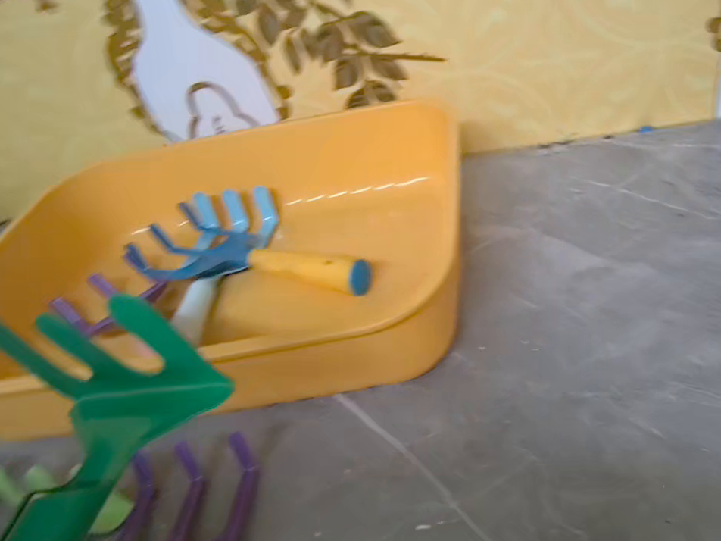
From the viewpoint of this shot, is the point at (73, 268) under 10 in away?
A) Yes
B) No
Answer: B
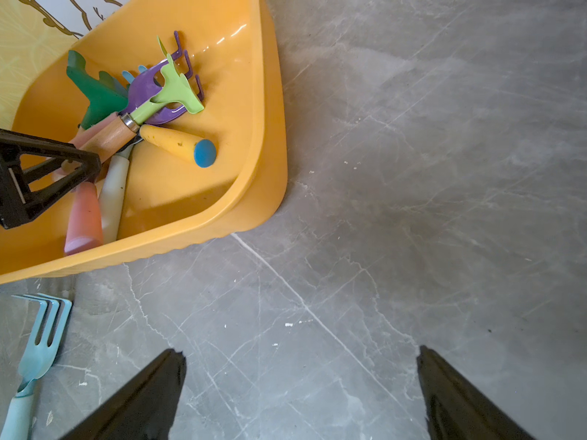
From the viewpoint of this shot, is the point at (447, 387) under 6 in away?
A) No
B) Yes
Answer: B
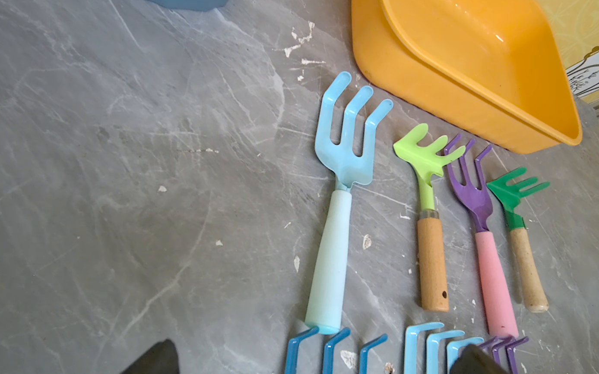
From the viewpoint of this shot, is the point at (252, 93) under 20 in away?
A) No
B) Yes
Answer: B
